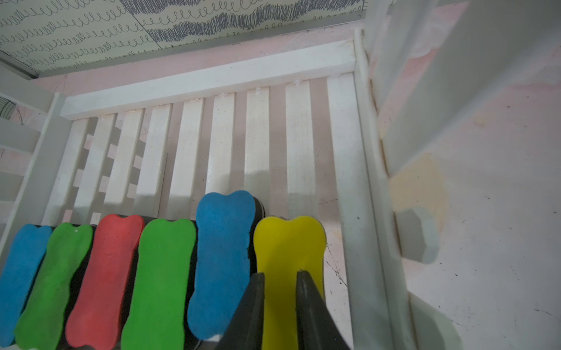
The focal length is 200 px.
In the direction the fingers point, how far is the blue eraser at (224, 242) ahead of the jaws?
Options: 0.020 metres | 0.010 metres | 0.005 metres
0.020 metres
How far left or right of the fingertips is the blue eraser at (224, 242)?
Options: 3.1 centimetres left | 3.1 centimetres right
3.1 centimetres left
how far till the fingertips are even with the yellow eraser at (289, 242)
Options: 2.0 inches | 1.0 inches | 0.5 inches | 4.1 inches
0.5 inches
